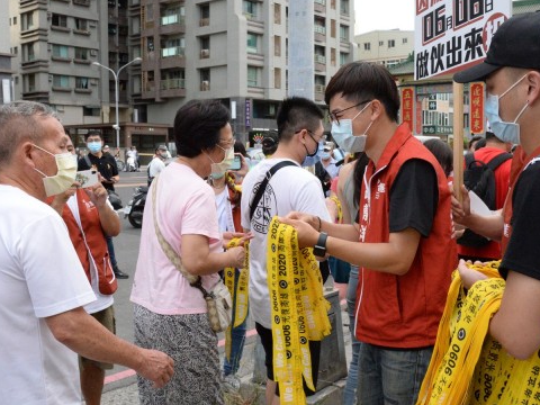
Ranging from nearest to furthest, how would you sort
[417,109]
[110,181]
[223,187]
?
[223,187] → [110,181] → [417,109]

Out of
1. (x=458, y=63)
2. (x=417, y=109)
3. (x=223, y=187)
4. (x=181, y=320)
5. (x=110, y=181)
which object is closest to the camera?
(x=181, y=320)

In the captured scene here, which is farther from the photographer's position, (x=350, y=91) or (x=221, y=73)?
(x=221, y=73)

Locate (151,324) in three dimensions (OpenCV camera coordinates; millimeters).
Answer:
(-603, 628, 3023)

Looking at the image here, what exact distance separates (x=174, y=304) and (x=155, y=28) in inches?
2126

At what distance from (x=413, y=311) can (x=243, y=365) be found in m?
3.35

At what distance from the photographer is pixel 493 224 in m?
2.67

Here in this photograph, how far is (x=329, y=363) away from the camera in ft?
14.0

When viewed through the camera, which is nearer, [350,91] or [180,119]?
[350,91]

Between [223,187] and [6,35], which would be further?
[6,35]

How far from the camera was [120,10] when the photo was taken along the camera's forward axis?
58.8m

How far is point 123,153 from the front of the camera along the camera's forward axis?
5113 cm

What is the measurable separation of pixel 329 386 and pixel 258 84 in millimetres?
46697

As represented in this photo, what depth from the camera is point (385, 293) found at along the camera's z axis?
2.34m

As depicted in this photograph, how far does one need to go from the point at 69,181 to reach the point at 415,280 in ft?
5.03

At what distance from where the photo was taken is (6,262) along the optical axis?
2.11 metres

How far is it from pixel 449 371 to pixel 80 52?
5938 cm

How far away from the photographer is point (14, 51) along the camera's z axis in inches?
2292

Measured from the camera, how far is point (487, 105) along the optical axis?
206 centimetres

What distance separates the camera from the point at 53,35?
2149 inches

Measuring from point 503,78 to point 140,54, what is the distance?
190 feet

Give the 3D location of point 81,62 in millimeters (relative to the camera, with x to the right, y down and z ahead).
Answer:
(-17578, -13212, 56148)

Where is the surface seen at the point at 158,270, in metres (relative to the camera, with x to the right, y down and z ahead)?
(-0.57, 0.35, 3.04)
